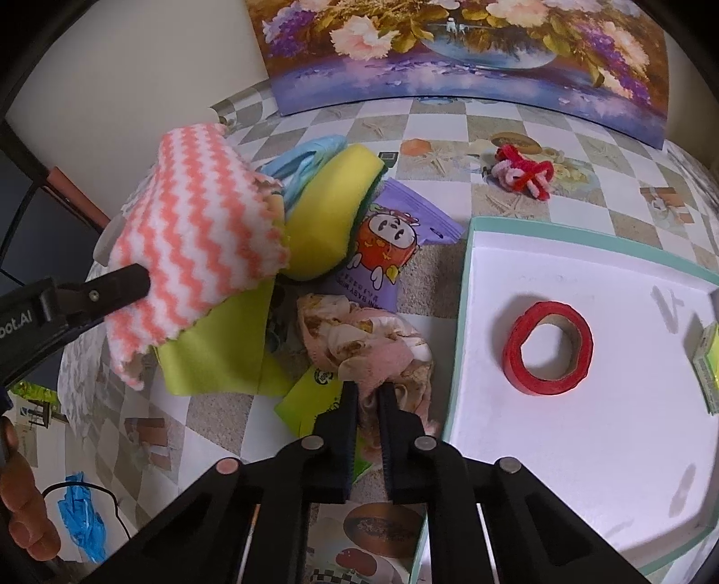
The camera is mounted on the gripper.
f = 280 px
Let me check the distance from the red-pink pipe-cleaner toy at (523, 173) to the yellow sponge at (332, 224). I need it in centimeters. A rough figure will do. Digits only.
15
Estimate the camera's range to the red tape roll at (548, 351). I need it in centimeters. A rough figure will do. Digits only.
14
Say the depth of the crumpled pink floral cloth at (364, 341). I need it in centimeters. A rough figure will do. Digits only.
13
How far does the camera sit from the green packet at (310, 399) (centimeters)? A rough figure will do. Digits only.
15
